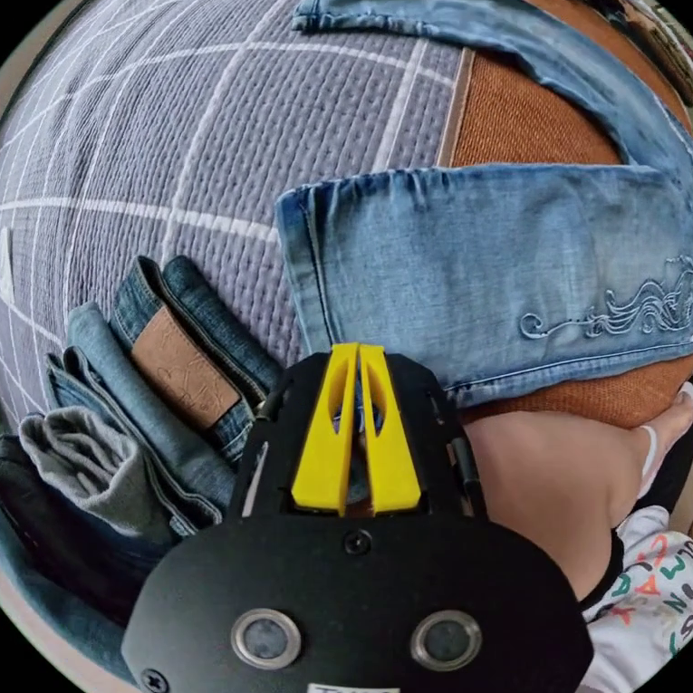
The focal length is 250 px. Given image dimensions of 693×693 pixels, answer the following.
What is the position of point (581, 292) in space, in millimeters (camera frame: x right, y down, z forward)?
(241, -57, 190)

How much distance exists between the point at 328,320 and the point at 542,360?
21.9 centimetres

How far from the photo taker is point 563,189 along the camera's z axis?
0.167m

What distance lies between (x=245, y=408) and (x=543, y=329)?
11.52 inches

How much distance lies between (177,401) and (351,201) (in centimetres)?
23.9

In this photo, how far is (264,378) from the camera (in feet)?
0.739

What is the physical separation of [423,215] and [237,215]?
16.6cm

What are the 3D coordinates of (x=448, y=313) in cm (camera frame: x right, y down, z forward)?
(8.9, -2.9, 21.0)

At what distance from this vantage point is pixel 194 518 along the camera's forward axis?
160 millimetres

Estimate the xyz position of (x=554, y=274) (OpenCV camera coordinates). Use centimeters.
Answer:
(20.3, -7.2, 19.2)

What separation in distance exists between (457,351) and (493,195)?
147 millimetres

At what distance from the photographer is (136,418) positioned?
0.574 feet

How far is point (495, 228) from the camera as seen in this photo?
188 mm

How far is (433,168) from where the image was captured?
0.182m

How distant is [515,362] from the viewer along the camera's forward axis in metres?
0.216

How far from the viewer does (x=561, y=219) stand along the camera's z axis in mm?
177

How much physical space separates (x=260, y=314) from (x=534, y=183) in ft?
0.955

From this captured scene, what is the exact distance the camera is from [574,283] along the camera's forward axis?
0.190 m
